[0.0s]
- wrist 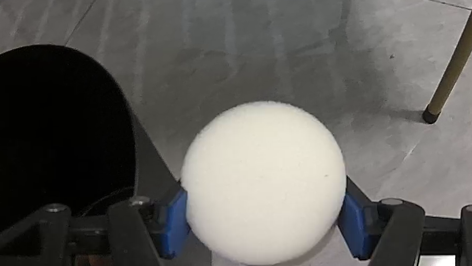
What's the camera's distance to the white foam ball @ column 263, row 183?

About 4.4 inches.

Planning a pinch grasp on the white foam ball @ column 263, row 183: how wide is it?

About 1.9 inches.

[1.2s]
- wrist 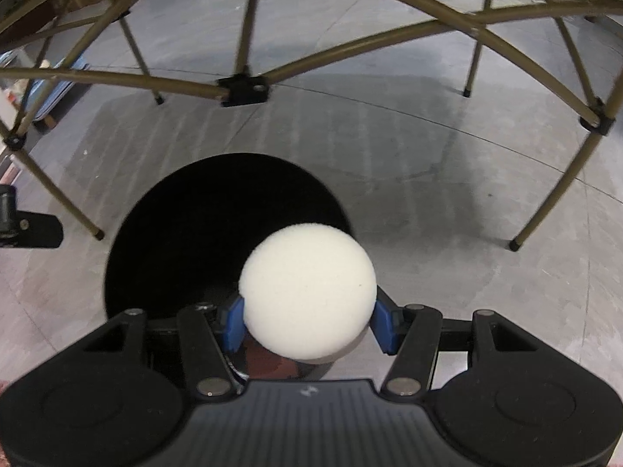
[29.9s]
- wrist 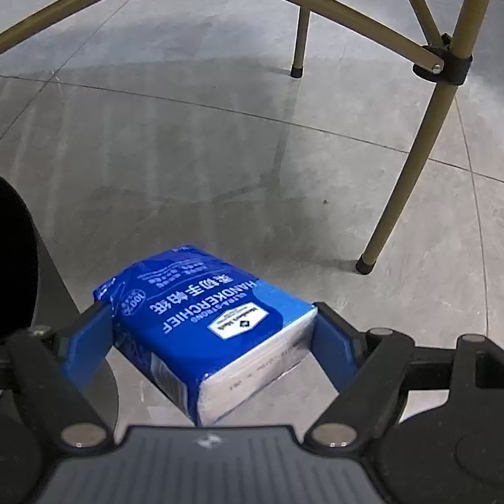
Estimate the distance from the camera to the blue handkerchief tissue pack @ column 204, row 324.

About 4.8 inches.

